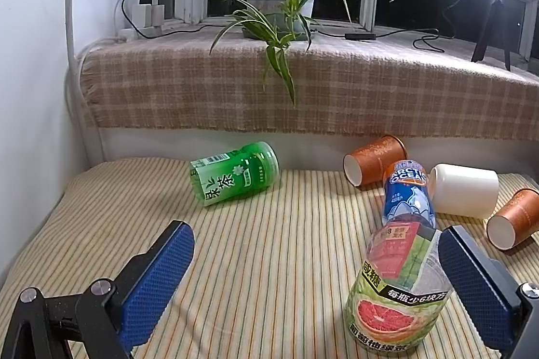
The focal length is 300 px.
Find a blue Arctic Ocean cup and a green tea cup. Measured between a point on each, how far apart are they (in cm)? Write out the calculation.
Blue Arctic Ocean cup: pixel (409, 196), depth ≈ 32.9 cm
Green tea cup: pixel (235, 179), depth ≈ 38.4 cm
Offset in the image plane ≈ 21.5 cm
Depth offset = 38.4 − 32.9 = 5.5 cm
Total distance = √(offset in the image plane² + depth offset²) = √(21.5² + 5.5²) = 22.2 cm
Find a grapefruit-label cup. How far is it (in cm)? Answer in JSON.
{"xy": [397, 295], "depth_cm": 18.3}
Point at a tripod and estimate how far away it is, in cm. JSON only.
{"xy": [496, 4], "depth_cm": 50.8}
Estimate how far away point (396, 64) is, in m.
0.45
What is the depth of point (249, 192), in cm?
42.5
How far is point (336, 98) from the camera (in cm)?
46.1
